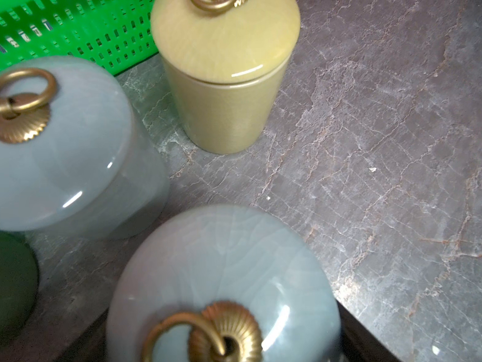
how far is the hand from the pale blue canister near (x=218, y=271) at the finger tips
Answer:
Estimated at 1.5 in.
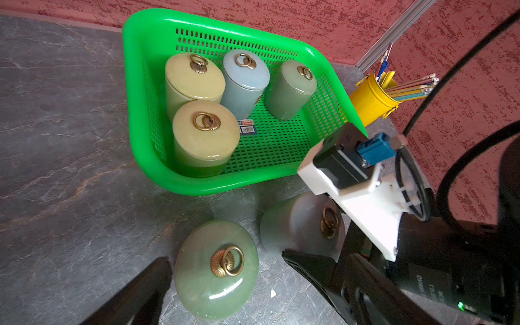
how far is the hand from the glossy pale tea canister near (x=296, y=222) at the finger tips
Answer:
Estimated at 4.5 in.
